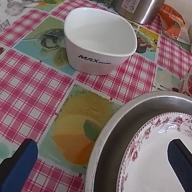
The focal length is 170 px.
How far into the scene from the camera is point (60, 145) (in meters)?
0.193

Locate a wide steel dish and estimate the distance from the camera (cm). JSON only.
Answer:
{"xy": [110, 141], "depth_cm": 14.9}

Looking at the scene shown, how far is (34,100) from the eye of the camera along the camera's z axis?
21.4 cm

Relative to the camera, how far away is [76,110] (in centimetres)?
22.2

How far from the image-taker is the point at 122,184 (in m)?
0.142

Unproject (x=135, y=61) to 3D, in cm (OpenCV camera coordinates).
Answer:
(7.5, -6.6, 30.7)

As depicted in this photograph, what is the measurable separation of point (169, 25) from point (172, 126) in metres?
0.301

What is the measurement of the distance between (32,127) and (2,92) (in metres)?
0.067

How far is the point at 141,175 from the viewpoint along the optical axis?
164 millimetres

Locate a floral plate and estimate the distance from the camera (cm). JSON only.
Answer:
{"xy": [156, 182], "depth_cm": 16.6}

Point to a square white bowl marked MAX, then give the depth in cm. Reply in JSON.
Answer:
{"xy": [99, 42], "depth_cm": 30.0}

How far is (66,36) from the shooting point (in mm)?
204

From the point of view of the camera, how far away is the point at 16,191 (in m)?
0.072

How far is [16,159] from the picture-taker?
0.081m

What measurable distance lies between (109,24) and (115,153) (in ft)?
0.710

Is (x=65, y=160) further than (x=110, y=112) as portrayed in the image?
No

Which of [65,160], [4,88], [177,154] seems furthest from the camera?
[4,88]

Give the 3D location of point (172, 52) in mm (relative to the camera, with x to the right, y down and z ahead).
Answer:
(182, -105, 360)

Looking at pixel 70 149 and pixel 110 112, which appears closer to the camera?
pixel 70 149

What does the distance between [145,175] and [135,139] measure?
0.159 feet
